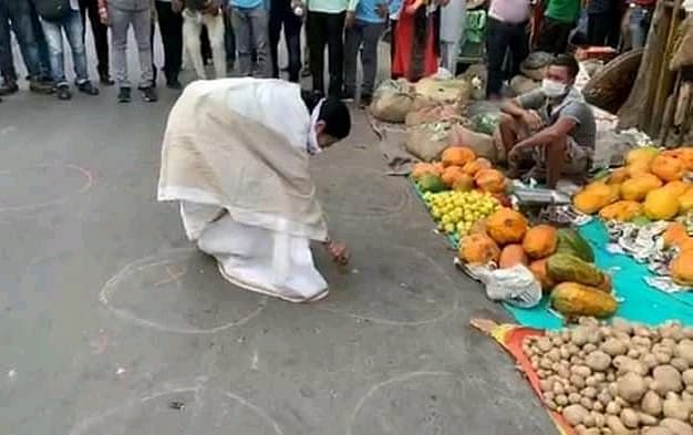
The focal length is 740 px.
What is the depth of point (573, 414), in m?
2.705
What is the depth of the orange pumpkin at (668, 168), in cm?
452.3
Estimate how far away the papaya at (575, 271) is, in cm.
349.0
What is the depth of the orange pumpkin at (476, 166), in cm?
474.6
